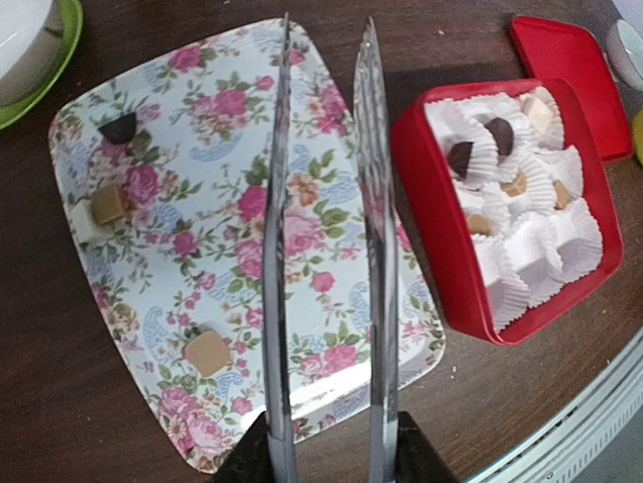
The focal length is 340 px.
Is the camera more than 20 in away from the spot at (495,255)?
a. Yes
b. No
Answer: b
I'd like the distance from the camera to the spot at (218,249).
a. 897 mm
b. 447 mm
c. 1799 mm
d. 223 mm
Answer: d
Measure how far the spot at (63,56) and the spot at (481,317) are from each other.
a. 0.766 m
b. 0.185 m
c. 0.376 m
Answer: c
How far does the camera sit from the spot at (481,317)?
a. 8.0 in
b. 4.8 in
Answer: a
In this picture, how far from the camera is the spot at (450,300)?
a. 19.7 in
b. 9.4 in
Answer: b
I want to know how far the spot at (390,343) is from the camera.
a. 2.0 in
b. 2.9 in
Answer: b
